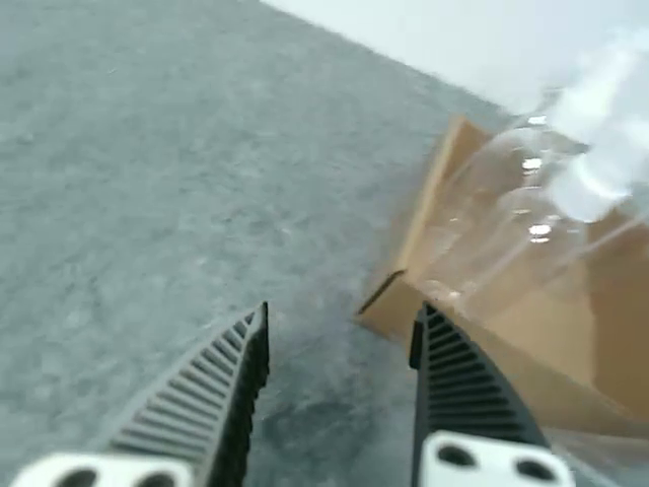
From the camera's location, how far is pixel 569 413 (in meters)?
0.202

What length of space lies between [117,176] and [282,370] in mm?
116

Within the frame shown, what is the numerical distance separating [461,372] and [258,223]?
149 millimetres

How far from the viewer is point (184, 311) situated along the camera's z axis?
0.192m

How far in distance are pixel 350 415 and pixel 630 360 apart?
15.8cm

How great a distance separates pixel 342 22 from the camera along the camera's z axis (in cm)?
40.8

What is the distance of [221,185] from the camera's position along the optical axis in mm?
233

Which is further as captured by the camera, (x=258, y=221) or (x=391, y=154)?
(x=391, y=154)

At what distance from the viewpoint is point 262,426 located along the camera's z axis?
0.590 feet

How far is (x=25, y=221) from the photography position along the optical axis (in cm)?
18.7

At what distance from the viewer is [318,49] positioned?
0.354 metres

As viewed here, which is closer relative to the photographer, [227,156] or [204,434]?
[204,434]

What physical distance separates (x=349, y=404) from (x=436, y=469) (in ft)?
0.445

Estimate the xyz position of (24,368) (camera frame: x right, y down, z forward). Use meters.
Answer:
(-0.103, 0.045, 0.164)

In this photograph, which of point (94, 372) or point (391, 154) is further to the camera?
point (391, 154)

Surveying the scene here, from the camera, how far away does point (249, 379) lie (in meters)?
0.104

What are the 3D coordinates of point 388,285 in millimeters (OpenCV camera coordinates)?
(30, 18, 187)
